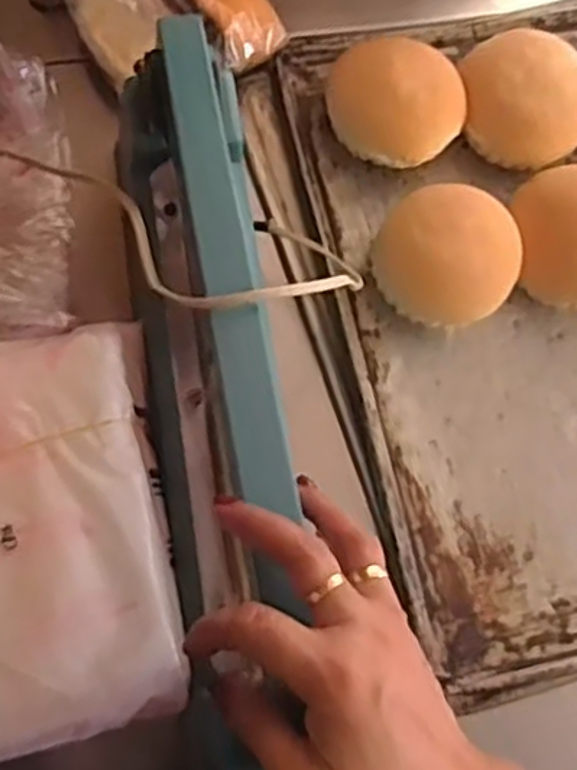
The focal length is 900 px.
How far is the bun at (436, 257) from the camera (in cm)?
58.5
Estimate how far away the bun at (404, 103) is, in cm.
61.1
